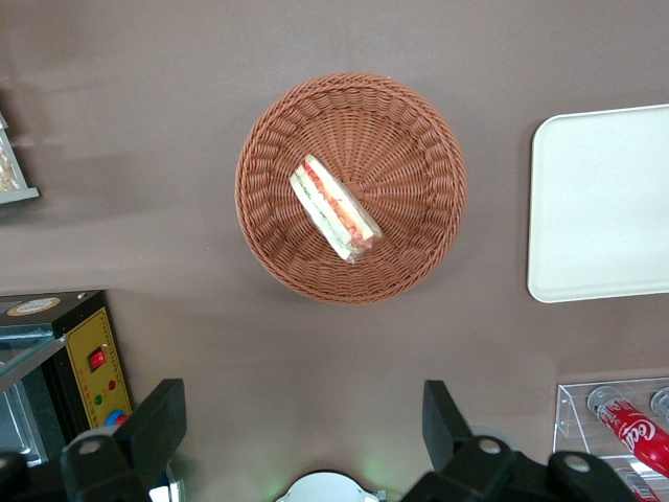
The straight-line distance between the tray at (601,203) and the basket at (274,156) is 45.9 centimetres.
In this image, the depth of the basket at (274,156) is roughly 53.9 centimetres.
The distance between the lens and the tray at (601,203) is 56.5 centimetres.
